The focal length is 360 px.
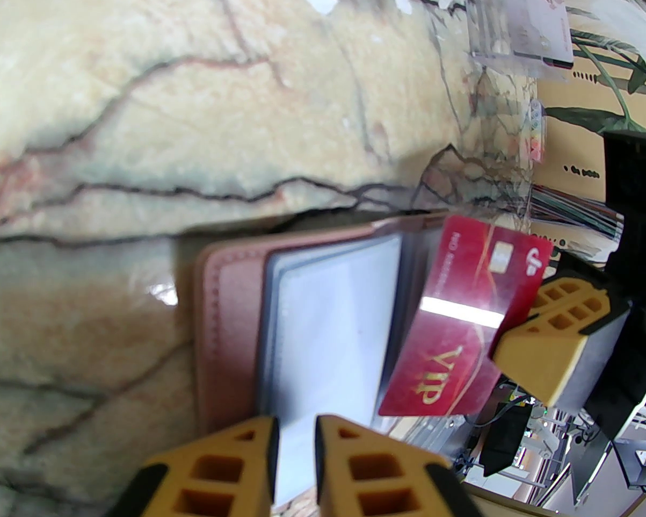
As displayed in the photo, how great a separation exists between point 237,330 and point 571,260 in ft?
0.632

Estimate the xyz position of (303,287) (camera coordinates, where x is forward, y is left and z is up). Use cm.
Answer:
(8.6, 0.5, -0.7)

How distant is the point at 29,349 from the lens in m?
0.045

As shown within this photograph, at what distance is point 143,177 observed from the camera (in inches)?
2.28

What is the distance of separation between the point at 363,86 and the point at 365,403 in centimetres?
11.2

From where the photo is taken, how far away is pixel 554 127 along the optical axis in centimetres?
53.5

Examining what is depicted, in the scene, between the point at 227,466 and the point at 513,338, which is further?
the point at 513,338

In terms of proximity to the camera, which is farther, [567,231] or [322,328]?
[567,231]

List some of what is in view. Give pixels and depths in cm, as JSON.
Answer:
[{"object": "red credit card", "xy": [463, 319], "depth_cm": 12.2}]

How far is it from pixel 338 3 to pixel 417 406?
0.490 ft

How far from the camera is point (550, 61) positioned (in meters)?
0.184

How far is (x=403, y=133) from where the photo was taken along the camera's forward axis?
0.127 meters

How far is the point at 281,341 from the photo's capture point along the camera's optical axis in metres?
0.085

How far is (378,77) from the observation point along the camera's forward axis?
4.22 inches

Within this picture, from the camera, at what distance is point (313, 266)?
8.7 cm

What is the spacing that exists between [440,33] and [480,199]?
0.124m

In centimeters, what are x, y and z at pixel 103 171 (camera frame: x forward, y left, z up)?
(5.1, 3.7, 1.5)

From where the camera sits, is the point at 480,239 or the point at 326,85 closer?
the point at 326,85
